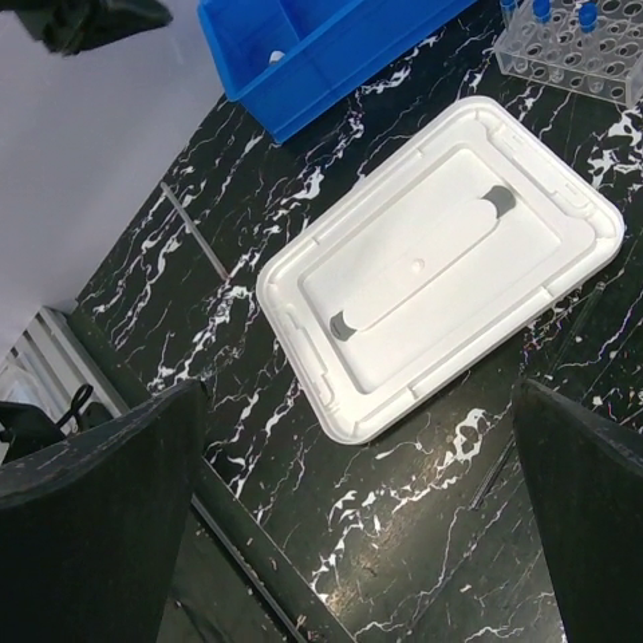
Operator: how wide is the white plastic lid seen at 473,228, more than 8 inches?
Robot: yes
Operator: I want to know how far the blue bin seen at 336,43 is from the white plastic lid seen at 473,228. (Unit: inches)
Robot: 9.6 inches
